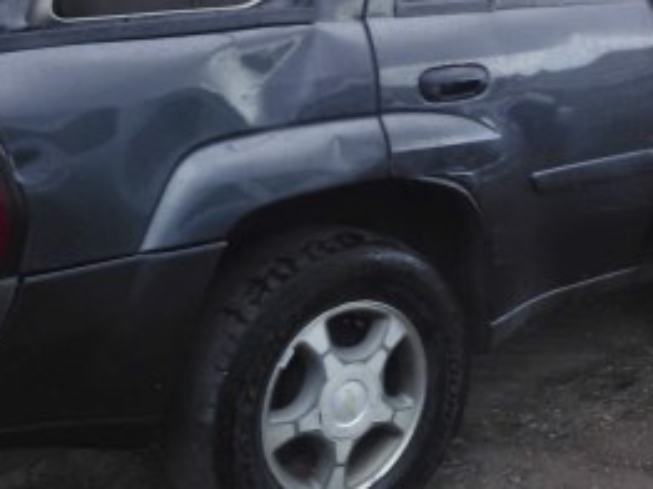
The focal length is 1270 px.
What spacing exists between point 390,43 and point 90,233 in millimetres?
877

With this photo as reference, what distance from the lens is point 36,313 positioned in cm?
262

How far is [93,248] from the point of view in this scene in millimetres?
2645

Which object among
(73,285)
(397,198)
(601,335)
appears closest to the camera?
(73,285)

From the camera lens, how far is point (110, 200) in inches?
104

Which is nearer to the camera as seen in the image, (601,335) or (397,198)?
(397,198)

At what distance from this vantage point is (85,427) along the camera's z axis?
2.82 meters

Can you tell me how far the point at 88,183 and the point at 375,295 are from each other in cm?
80

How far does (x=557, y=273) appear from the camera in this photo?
353cm

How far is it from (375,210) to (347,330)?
0.31 metres

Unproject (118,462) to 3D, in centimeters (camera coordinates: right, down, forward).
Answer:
(-61, 64, 378)

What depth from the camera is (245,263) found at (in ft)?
9.58

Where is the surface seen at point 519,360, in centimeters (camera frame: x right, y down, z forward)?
(67, 40, 439)

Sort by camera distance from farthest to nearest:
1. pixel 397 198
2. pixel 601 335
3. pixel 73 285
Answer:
pixel 601 335 → pixel 397 198 → pixel 73 285

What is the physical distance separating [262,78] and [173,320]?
22.4 inches

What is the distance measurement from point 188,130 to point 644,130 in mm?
1446

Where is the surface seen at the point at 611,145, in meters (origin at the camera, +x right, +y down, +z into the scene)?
(0.79, -0.27, 3.47)

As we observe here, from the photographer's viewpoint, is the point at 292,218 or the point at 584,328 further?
the point at 584,328

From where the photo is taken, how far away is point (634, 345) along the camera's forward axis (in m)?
4.45

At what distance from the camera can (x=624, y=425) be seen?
3840 millimetres

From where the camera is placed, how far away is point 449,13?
315cm

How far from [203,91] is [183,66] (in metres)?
0.07

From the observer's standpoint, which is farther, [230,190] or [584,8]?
[584,8]
